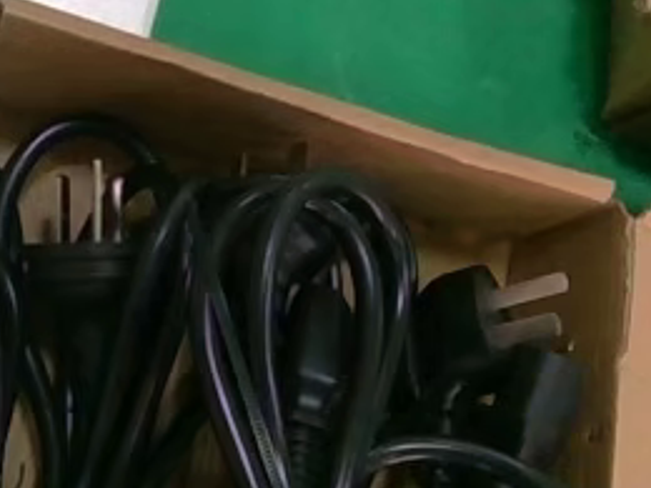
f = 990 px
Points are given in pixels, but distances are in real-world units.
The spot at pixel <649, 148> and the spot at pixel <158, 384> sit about 8.2 inches from each other.
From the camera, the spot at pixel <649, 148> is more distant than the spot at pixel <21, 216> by 4.0 inches.
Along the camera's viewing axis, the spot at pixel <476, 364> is 10.6 inches out.
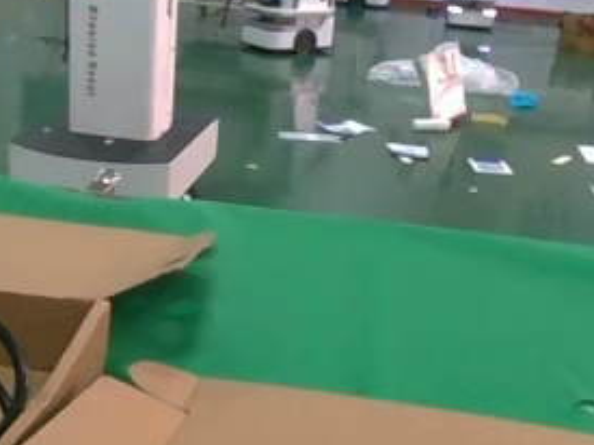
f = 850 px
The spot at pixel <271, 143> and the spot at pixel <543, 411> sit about 126.2 inches from each other.
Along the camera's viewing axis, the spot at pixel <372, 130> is 157.4 inches out.
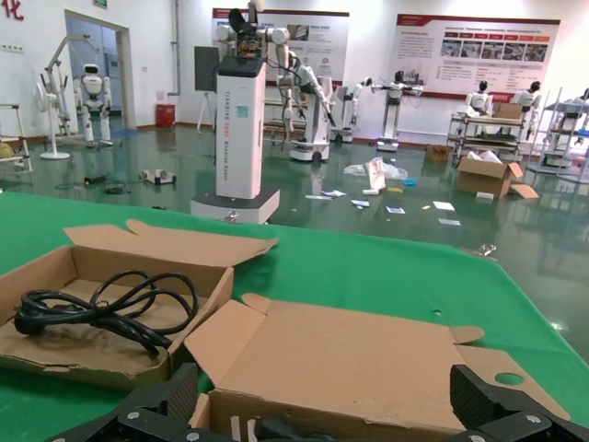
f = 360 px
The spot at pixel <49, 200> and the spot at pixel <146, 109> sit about 251.5 inches from each other.
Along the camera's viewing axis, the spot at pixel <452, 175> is 209.7 inches out.
